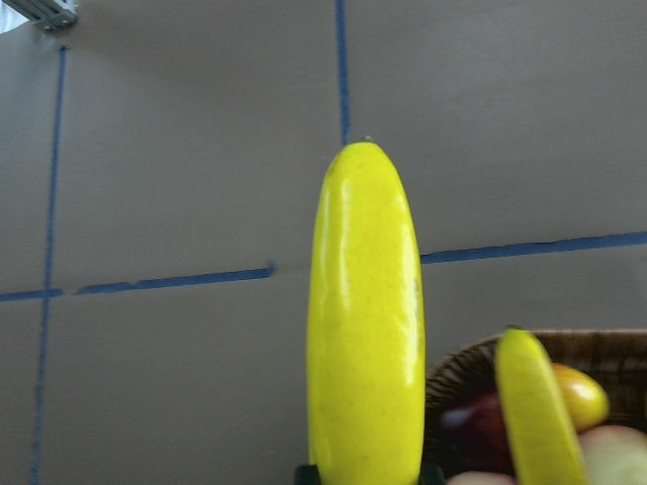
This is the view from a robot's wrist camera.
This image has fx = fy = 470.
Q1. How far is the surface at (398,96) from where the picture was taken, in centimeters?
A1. About 47.0 centimeters.

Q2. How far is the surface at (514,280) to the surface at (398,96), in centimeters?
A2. About 21.1 centimeters.

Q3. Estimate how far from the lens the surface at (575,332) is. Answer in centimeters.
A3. About 34.4 centimeters.

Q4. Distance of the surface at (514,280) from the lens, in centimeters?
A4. About 40.4 centimeters.

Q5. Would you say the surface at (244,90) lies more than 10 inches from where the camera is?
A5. Yep.

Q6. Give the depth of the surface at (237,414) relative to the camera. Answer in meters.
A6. About 0.480 meters.

